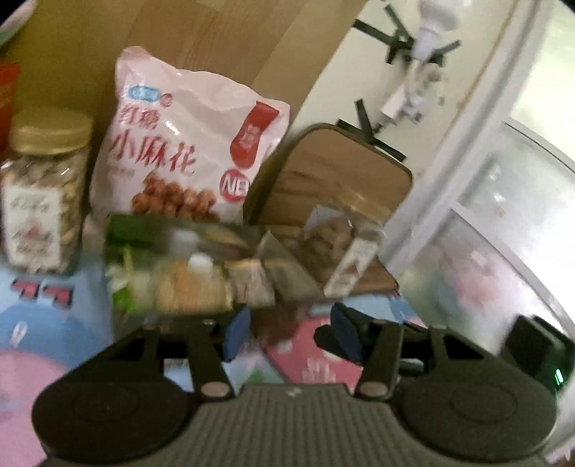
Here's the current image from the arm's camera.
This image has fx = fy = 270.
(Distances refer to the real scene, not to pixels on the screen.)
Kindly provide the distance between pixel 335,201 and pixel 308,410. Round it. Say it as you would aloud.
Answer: thirty-two centimetres
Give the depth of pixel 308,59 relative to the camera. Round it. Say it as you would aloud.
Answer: thirty centimetres
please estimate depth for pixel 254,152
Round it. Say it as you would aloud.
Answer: thirty-two centimetres
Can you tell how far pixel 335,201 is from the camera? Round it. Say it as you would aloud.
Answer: thirty-five centimetres
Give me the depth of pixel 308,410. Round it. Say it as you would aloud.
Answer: five centimetres
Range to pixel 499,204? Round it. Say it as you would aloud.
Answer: forty-eight centimetres
